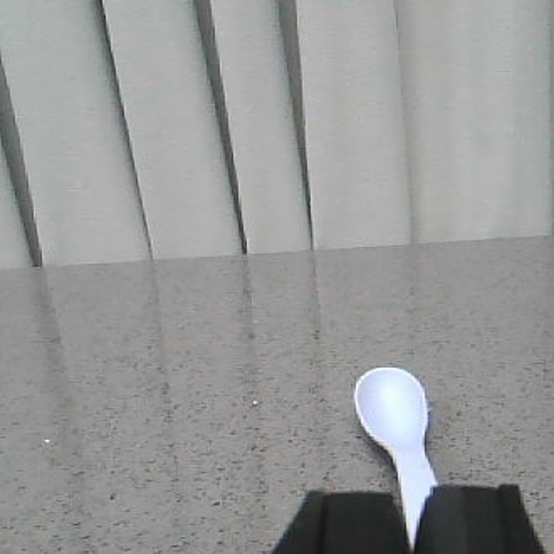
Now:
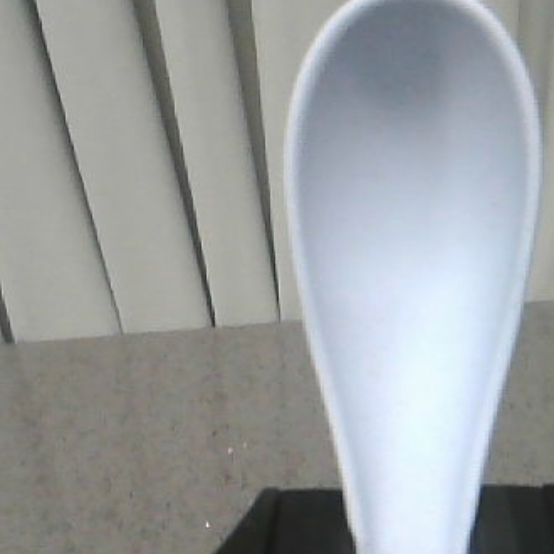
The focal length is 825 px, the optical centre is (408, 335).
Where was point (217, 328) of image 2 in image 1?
[247, 254]
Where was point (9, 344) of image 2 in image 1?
[36, 268]
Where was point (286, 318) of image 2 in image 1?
[318, 250]
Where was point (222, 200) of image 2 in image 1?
[255, 114]
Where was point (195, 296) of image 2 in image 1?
[226, 222]
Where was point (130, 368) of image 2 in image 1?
[157, 283]
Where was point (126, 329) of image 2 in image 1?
[156, 259]
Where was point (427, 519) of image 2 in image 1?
out of view
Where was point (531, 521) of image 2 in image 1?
on the gripper
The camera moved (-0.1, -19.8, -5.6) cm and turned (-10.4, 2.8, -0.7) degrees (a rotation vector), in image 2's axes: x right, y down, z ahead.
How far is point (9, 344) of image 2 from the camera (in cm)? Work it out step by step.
Match in image 1: (36, 268)
Lens distortion: small
Without the rotation = (36, 268) rotated by (10.4, -2.8, 0.7) degrees = (-25, 105)
Shift in y = 105 − 344 = -239 px
Pixels from centre = 105 − 335 = -230 px
Depth = (focal length × move down − pixels from centre × move ahead) ÷ shift = (825 × (-19.8) − (-230) × (-5.6)) ÷ (-239) = (-16335 − 1288) ÷ (-239) = -17623 ÷ (-239) = 73.7 cm
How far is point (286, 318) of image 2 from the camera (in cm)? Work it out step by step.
Match in image 1: (318, 250)
Lens distortion: small
Without the rotation = (318, 250) rotated by (10.4, -2.8, 0.7) degrees = (275, 91)
Shift in y = 91 − 318 = -227 px
Pixels from centre = 91 − 335 = -244 px
Depth = (focal length × move down − pixels from centre × move ahead) ÷ shift = (825 × (-19.8) − (-244) × (-5.6)) ÷ (-227) = (-16335 − 1366.4) ÷ (-227) = -17701.4 ÷ (-227) = 78.0 cm
